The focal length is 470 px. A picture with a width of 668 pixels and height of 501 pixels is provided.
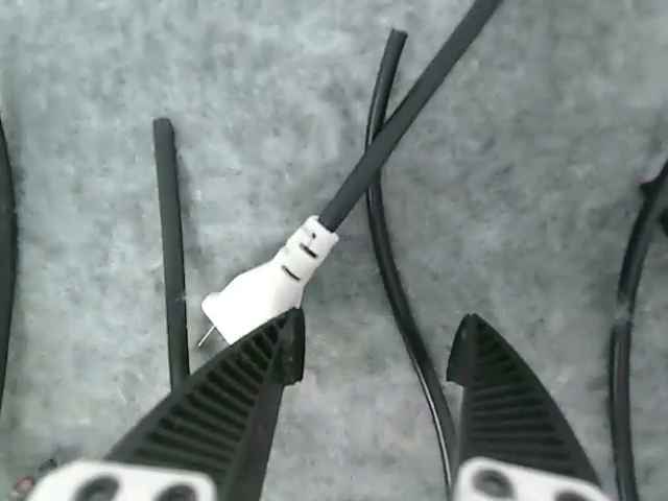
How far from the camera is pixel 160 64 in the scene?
13.8 cm

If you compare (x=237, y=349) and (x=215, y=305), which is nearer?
(x=237, y=349)

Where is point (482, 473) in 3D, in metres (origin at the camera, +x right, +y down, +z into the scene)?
(0.022, 0.035, 0.074)

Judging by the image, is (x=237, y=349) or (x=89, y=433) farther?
(x=89, y=433)

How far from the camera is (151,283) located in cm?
14.0

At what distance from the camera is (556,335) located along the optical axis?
0.131 meters

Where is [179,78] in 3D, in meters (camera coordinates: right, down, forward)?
(-0.048, -0.050, 0.138)

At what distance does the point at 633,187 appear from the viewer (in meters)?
0.128

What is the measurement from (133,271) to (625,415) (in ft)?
0.477

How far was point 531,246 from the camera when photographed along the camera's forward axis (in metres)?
0.131

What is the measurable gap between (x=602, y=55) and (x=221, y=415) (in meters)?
0.131

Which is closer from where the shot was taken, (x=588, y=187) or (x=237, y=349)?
(x=237, y=349)

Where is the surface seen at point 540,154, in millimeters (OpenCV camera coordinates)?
(54, -26, 130)

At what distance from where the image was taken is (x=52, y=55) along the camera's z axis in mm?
141

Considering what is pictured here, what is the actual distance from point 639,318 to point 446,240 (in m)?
0.056

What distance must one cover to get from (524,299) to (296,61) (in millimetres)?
93

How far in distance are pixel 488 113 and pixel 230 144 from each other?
7.4 cm

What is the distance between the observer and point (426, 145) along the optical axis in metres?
0.132

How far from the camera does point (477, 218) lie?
0.132 m

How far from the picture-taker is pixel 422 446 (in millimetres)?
135

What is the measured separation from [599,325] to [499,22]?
0.287ft
